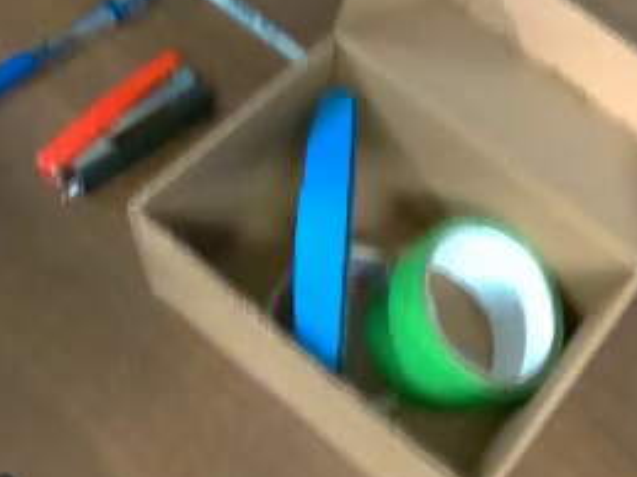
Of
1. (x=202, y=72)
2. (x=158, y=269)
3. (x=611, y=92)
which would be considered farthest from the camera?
(x=202, y=72)

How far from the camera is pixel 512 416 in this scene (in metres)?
0.388

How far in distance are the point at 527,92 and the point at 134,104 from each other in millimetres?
225

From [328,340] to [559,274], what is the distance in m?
0.132

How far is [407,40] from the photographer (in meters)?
0.425

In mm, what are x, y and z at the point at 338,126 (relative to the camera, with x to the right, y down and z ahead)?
(11, -55, 393)

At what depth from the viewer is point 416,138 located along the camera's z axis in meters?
0.400

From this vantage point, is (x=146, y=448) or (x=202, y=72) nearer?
(x=146, y=448)

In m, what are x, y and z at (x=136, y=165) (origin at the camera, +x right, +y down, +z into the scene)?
(-0.102, -0.042, 0.475)

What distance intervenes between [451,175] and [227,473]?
0.185m

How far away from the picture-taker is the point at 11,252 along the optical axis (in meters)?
0.447

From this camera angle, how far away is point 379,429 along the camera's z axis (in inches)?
12.72

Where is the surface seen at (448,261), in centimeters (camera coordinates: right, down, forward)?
(7.0, 1.2, 41.9)

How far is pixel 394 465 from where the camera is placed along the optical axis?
354 millimetres

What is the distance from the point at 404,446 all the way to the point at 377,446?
0.036 m

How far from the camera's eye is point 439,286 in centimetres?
43.3

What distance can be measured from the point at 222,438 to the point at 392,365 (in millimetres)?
95

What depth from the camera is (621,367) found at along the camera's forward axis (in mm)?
437

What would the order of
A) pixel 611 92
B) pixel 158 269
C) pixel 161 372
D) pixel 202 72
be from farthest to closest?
pixel 202 72 → pixel 611 92 → pixel 161 372 → pixel 158 269

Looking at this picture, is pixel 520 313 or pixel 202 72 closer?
pixel 520 313

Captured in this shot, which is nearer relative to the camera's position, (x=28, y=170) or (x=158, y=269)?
(x=158, y=269)

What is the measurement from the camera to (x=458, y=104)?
39.7 cm

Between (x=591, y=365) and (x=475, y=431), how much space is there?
8.2 centimetres
